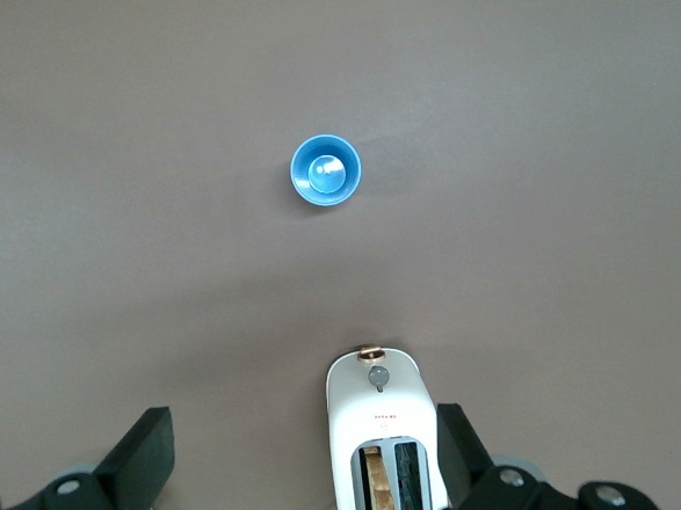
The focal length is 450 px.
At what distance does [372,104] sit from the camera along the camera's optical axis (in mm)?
612

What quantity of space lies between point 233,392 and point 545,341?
468 millimetres

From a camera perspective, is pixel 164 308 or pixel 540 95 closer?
pixel 540 95

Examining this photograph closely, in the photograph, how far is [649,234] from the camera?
2.097ft

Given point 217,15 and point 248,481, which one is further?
point 248,481

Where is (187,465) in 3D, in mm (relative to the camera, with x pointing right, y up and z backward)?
(-236, -325, -688)

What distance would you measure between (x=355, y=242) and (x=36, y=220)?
18.04 inches

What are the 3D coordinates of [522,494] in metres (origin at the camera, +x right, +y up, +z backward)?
(0.040, -0.053, -0.099)

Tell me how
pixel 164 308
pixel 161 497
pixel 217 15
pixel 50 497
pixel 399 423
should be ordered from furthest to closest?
pixel 161 497, pixel 164 308, pixel 217 15, pixel 399 423, pixel 50 497

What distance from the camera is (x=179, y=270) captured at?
25.34 inches

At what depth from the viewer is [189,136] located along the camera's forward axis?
61.6 cm

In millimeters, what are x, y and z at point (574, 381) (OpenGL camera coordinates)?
(349, -189, -671)

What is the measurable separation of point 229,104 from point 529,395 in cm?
60.6

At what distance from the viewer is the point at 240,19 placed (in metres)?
0.594

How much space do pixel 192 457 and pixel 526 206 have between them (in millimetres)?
621

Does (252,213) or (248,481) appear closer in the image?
(252,213)

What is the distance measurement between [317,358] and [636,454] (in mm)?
510

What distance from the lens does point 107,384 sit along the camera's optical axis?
66.8 cm

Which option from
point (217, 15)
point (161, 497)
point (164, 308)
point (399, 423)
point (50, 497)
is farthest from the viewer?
point (161, 497)

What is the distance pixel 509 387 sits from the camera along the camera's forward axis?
0.672 meters

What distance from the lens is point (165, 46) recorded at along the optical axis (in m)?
0.599

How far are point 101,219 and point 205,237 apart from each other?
0.497 feet

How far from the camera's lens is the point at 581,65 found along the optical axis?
0.605 metres
